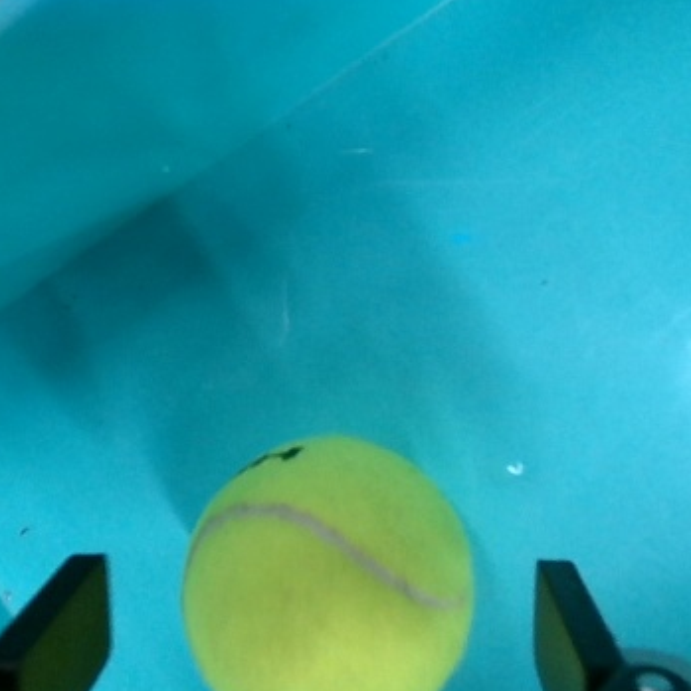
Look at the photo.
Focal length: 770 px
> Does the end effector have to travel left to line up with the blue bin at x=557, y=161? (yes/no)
no
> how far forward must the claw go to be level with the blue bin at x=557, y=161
The blue bin at x=557, y=161: 3.1 centimetres.
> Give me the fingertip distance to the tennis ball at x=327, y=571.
Close to 1.6 centimetres.
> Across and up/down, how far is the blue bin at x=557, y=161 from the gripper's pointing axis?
You'd move 5.4 centimetres to the right and 9.1 centimetres up.
